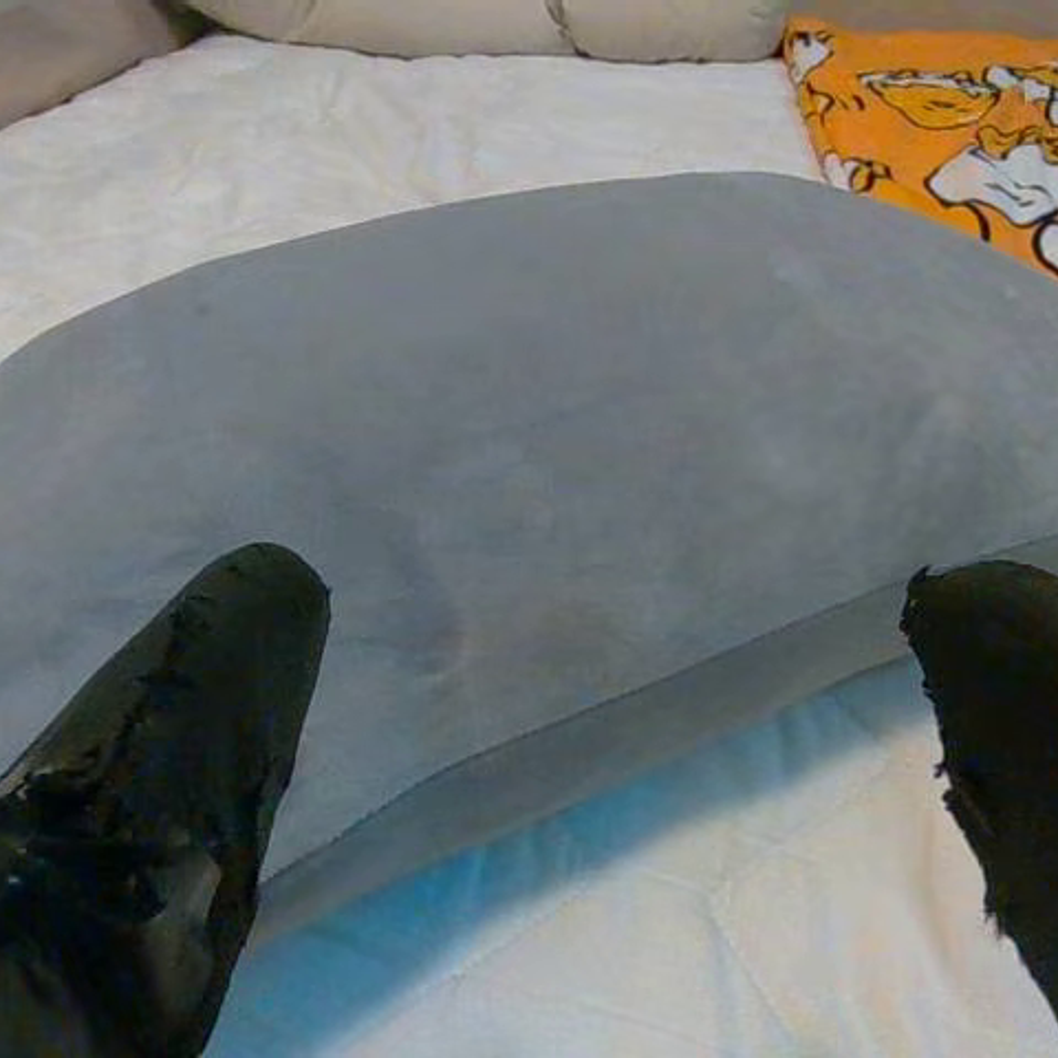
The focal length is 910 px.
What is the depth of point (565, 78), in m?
0.918
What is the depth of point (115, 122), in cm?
79.7
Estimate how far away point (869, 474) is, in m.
0.229
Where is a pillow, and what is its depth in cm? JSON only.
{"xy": [616, 457], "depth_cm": 21.2}
